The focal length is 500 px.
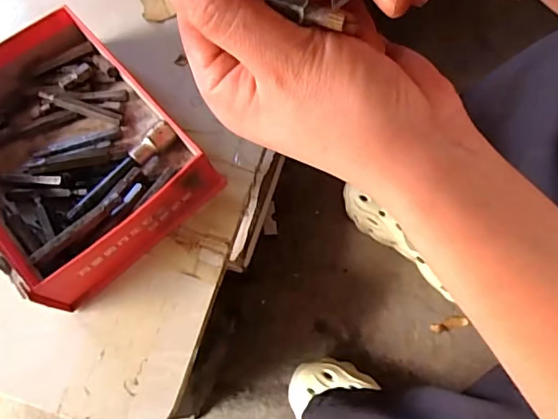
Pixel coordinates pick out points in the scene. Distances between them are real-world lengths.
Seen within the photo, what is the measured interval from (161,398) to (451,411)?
18.9 cm

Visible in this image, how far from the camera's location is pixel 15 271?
1.092ft

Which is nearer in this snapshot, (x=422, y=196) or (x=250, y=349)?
(x=422, y=196)

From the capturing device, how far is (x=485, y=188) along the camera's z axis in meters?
0.19

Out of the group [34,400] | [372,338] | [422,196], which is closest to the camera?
[422,196]

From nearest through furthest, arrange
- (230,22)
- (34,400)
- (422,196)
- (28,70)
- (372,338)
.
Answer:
(230,22) < (422,196) < (34,400) < (28,70) < (372,338)

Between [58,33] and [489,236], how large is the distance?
40.4 centimetres

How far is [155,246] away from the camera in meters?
0.39

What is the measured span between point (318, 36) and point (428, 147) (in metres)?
0.06

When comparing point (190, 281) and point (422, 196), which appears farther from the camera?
point (190, 281)

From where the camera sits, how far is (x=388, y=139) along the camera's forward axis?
0.17 meters

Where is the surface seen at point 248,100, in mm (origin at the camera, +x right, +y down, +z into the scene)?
(-11, -41, 183)

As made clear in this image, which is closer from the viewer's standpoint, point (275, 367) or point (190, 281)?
point (190, 281)

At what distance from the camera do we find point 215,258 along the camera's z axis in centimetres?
38.0

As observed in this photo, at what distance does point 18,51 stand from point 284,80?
0.35 m

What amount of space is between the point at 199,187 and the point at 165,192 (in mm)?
33

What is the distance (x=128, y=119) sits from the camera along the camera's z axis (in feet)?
1.40

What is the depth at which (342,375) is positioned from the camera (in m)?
0.70

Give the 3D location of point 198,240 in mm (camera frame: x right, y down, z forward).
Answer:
(-61, 23, 385)

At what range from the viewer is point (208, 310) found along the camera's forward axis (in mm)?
367

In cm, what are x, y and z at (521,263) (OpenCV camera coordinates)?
(9.0, 2.0, 18.4)

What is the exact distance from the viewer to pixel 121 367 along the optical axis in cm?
36.1

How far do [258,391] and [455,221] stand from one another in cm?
65.1
